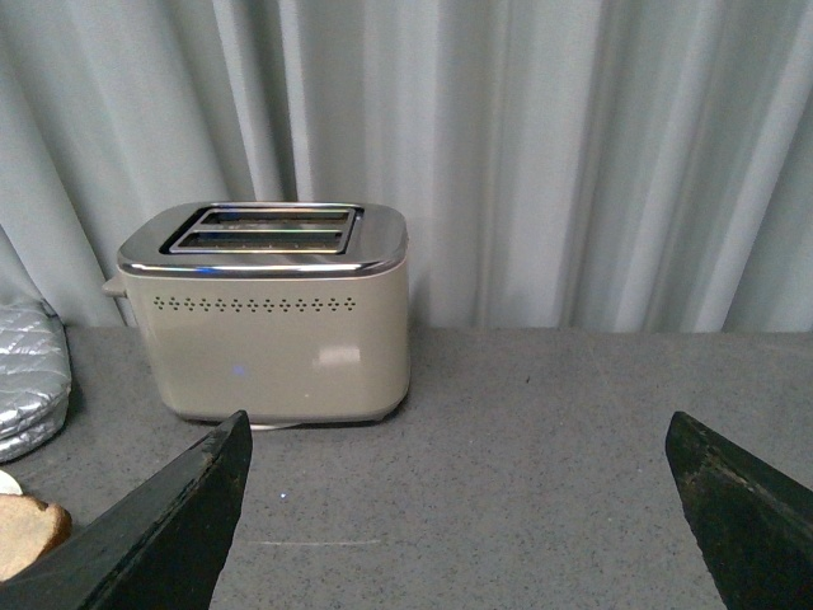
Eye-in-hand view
Question: Starting your eye at the toaster @ x=269, y=305 in the image and moving it to the bread @ x=34, y=526, does your gaze move left or right? Answer in JSON.
Answer: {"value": "left"}

Question: If I stand where the camera is, which way do I move my hand to go from the toaster @ x=269, y=305 to the bread @ x=34, y=526, right or left? Answer in JSON.
Answer: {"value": "left"}

